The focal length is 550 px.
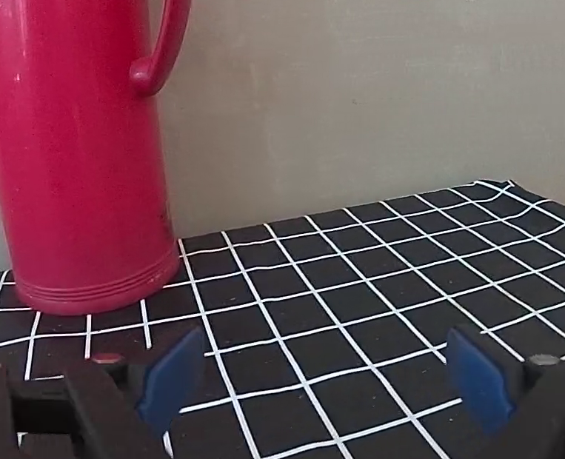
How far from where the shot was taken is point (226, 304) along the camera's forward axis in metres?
0.368

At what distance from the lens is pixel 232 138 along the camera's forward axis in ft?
1.603

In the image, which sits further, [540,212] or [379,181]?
[379,181]

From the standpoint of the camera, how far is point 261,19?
459 mm

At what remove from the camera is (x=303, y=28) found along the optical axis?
1.550ft

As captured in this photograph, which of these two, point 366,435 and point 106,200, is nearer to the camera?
point 366,435

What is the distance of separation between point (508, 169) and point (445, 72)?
5.68 inches

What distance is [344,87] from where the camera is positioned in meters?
0.502

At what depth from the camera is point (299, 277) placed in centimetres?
39.6

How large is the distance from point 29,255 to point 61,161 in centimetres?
7.5

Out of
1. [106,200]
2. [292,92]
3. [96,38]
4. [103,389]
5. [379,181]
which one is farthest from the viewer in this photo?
[379,181]

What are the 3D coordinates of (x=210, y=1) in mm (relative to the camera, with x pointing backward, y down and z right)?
(-441, -193, -64)

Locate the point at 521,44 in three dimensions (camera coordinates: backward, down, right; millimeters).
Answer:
(-543, -204, 262)

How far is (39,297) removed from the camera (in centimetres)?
36.4

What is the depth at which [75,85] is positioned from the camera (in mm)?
323

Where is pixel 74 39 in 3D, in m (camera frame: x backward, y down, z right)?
(-0.313, -0.116, -0.132)

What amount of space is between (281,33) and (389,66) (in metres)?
0.113

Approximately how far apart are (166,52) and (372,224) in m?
0.236

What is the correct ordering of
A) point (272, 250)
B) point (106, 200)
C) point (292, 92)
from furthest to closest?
point (292, 92) > point (272, 250) > point (106, 200)

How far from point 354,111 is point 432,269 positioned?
0.621 feet

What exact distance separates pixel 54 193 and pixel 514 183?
1.498 feet

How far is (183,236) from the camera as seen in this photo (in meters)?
0.504

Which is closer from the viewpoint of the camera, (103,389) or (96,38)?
(103,389)
